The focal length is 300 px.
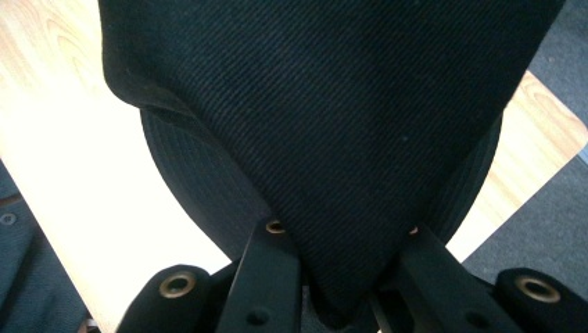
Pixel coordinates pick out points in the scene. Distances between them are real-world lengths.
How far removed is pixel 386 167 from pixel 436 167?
0.47 inches

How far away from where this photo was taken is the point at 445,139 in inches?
2.65

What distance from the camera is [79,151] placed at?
1.146 feet

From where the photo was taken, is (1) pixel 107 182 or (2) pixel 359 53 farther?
(1) pixel 107 182

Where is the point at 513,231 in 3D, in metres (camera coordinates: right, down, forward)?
(0.720, 0.212, 0.978)

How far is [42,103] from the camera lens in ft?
1.183

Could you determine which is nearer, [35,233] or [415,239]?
[415,239]

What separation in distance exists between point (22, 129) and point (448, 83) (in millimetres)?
454

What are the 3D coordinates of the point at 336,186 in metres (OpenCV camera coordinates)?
(0.010, 0.005, 0.068)

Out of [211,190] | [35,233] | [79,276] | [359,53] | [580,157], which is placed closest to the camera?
[359,53]

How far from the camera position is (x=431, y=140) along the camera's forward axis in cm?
6.7

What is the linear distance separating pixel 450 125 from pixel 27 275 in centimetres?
44.8

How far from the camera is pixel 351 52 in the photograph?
0.064m

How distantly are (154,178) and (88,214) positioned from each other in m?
0.080

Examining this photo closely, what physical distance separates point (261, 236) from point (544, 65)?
59.36 inches

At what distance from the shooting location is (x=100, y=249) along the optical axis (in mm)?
324

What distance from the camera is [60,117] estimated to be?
1.174 feet

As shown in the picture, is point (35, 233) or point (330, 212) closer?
point (330, 212)

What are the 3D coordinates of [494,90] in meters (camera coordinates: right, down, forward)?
(0.045, -0.017, 0.067)

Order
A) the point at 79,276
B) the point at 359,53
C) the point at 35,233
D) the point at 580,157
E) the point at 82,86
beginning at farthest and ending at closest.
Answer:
the point at 580,157 > the point at 82,86 > the point at 35,233 > the point at 79,276 > the point at 359,53

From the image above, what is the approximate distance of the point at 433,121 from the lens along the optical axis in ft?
0.217

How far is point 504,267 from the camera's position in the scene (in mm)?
948

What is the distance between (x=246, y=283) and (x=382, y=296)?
1.41 inches
